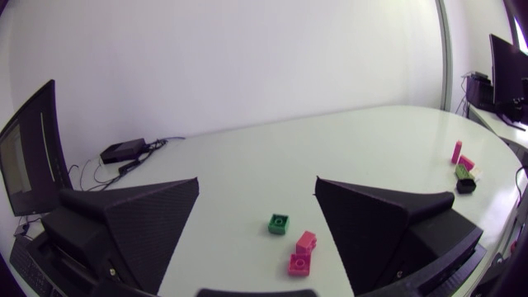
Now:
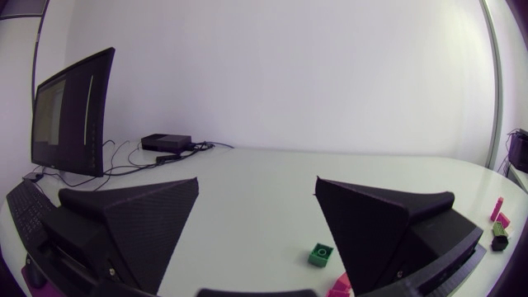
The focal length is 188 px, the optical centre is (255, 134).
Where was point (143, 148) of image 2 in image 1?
[105, 162]
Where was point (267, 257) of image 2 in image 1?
[234, 236]
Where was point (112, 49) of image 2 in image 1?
[52, 81]
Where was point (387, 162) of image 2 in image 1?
[334, 121]
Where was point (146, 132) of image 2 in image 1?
[102, 146]
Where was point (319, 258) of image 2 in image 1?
[277, 228]
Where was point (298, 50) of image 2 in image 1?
[227, 32]
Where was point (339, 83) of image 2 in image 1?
[273, 55]
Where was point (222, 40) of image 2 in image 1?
[152, 38]
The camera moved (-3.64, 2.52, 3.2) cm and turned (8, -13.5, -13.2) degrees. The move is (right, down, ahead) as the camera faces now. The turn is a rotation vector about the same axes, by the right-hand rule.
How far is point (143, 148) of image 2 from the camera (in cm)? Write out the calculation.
Same point in image 1: (105, 162)
Lens distortion: too large to triangulate
Depth by eye ≈ 80.8 cm
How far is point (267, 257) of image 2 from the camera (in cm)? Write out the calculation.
Same point in image 1: (234, 236)
Lens distortion: too large to triangulate
Depth by eye ≈ 25.9 cm
